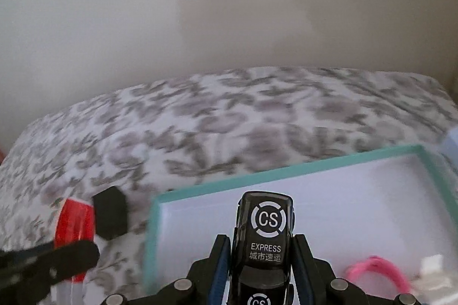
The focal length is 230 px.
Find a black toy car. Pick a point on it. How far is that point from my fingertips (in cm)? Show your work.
Where the fingertips would meet: pixel (259, 244), depth ≈ 12.9 cm
Black toy car: pixel (263, 254), depth ≈ 10.1 cm
Ahead = object depth − fingertip depth = 10.1 − 12.9 = -2.8 cm
Right of the fingertips ≈ 0.1 cm
Down from the fingertips ≈ -0.3 cm
Distance = √(ahead² + right² + down²) = √((-2.8)² + 0.1² + (-0.3)²) = 2.8 cm
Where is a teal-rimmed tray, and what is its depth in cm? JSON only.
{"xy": [453, 213], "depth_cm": 16.5}
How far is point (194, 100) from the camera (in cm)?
34.8
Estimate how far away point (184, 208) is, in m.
0.226
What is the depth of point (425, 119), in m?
0.268
